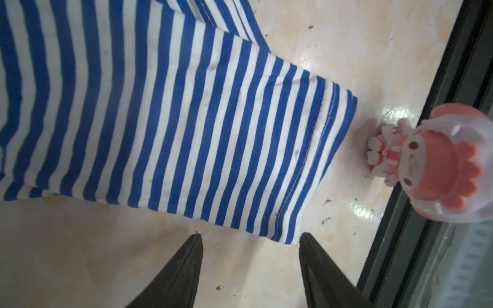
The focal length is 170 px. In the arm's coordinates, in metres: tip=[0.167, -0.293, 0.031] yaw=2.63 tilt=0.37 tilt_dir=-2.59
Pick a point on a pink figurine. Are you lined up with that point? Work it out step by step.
Pink figurine: at (427, 159)
Spot straight below the gripper: (242, 225)
Gap right in the picture ≈ 0.094 m
Gap up in the picture ≈ 0.046 m
Picture right, in the arm's axes = (cos(yaw), sin(yaw)) = (cos(2.63), sin(2.63)) = (-0.872, 0.490)
Picture up, in the arm's axes = (-sin(yaw), cos(yaw)) = (-0.490, -0.872)
Move = gap right × picture right + gap up × picture up = 0.094 × (-0.872, 0.490) + 0.046 × (-0.490, -0.872) = (-0.105, 0.006) m
New position = tip + move = (0.167, -0.293) + (-0.105, 0.006) = (0.062, -0.287) m
Distance to move = √((-0.105)² + 0.006²) = 0.105 m
Lined up (within 0.02 m)? 0.105 ≥ 0.02, so no
